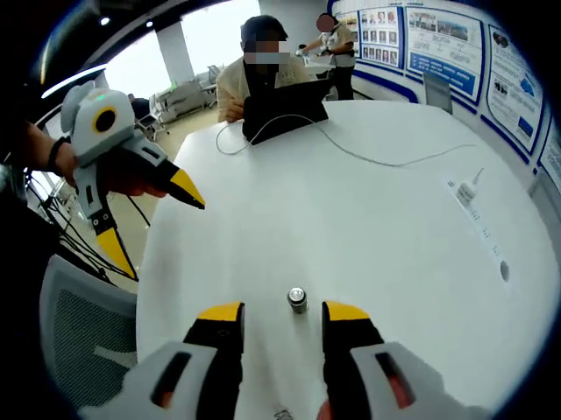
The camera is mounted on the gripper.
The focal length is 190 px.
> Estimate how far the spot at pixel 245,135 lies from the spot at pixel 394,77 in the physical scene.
279.6cm
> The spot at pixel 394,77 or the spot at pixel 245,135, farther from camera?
the spot at pixel 394,77
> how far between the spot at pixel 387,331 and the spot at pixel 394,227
13.7cm
